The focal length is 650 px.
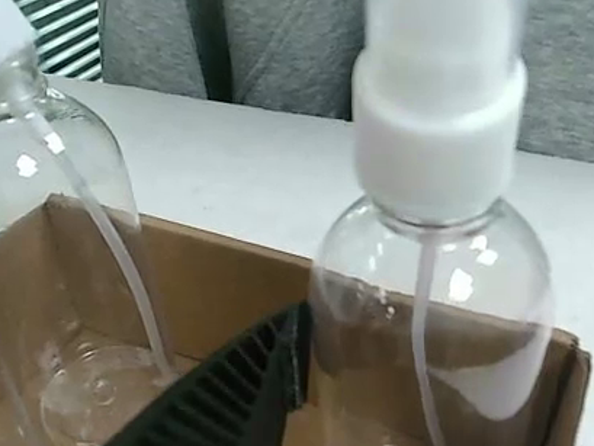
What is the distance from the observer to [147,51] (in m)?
0.472

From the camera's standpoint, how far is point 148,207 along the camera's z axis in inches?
13.54

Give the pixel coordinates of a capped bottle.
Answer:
(432,310)

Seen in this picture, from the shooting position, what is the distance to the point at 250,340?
121 mm

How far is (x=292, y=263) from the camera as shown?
21.8 cm
